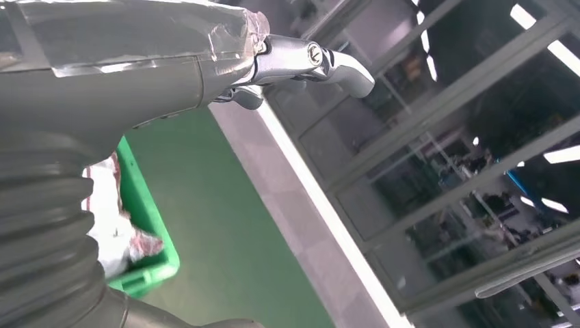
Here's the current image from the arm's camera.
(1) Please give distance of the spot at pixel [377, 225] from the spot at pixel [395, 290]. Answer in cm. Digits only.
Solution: 55.1
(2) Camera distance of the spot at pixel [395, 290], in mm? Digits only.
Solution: 2417
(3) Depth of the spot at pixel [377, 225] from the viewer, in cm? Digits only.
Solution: 249.8
